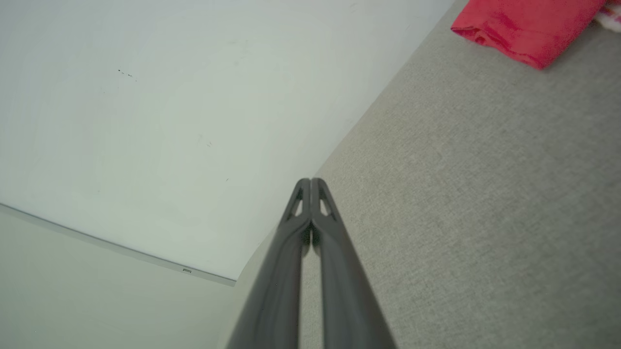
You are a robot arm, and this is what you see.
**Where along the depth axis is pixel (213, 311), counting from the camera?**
107.0 cm

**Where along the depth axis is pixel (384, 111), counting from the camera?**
34.5 cm

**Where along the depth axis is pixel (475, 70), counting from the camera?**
21.6 cm

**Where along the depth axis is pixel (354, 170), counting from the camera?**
34.3 cm

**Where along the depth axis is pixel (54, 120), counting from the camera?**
66.4 cm

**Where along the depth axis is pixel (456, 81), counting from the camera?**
23.3 cm

